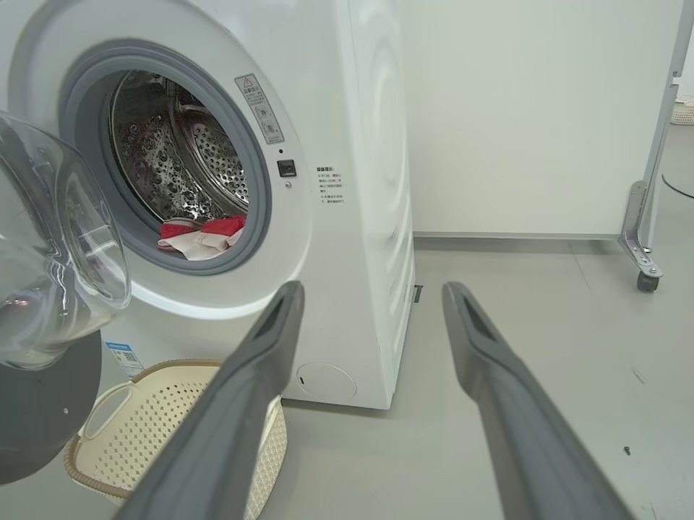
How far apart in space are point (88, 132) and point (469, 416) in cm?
74.7

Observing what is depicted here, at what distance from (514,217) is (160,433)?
968 millimetres

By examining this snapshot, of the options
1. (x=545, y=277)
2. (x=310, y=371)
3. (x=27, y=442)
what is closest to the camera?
(x=27, y=442)

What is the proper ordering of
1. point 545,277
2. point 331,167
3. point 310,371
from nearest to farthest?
point 331,167
point 310,371
point 545,277

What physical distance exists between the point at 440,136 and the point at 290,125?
0.602 meters

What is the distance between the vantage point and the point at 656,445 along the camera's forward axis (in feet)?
1.571

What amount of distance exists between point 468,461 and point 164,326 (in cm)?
56.3

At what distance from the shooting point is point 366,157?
0.442 metres

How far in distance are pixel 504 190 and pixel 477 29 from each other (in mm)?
374

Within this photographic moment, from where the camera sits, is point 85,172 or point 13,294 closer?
point 13,294

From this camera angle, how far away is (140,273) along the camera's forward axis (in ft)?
2.006

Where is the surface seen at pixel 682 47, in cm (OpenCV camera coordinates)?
(70.9, -45.3, 72.8)

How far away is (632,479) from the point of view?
17.51 inches

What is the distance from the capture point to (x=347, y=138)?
412 mm

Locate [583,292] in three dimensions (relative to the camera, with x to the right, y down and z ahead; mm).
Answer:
(573, 78, 834)

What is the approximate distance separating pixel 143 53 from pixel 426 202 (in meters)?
0.739

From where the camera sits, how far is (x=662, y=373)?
0.590m

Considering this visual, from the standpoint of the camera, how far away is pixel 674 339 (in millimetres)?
654

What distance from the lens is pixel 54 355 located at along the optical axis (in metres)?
0.370

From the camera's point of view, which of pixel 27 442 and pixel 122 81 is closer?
pixel 27 442

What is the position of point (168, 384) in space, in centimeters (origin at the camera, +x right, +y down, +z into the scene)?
(-32.3, 22.4, 63.3)

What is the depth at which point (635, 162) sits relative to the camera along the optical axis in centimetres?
83.9
